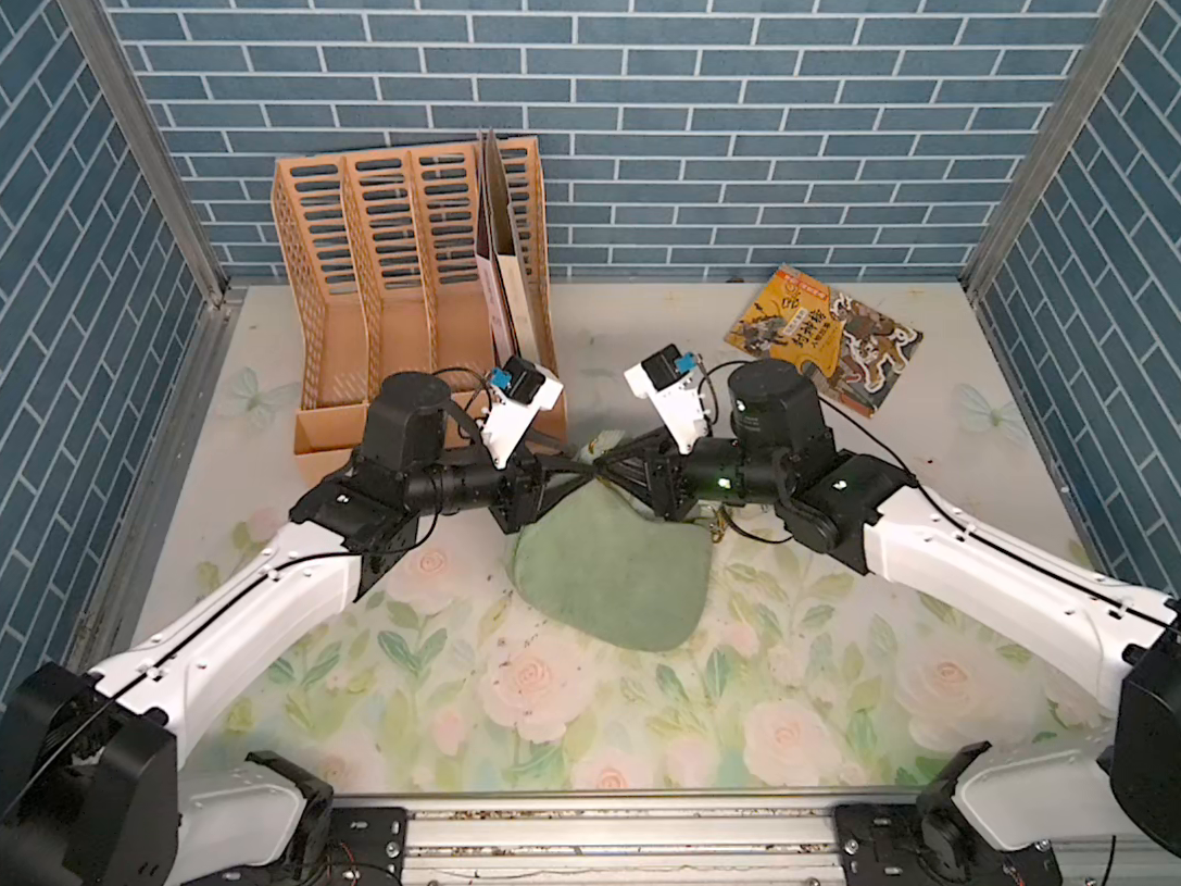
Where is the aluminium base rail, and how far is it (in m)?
(488, 857), 0.762 m
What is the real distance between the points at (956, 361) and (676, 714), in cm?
66.8
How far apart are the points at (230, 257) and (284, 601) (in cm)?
84.7
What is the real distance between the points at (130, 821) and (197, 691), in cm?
6.6
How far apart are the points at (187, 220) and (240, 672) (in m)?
0.831
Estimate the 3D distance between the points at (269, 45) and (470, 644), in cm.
73.7
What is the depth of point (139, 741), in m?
0.412
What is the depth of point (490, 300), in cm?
88.1
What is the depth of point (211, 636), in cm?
48.2
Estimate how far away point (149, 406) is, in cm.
109.7
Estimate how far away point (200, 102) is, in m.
1.028
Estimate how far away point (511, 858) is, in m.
0.762
